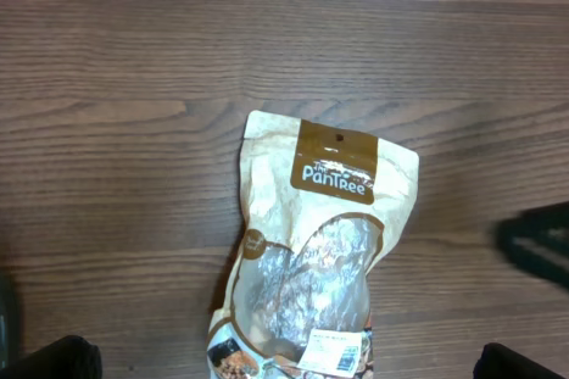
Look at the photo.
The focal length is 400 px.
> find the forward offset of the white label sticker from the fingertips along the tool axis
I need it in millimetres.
164 mm from the fingertips.
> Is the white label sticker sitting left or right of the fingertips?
It's right for the white label sticker.
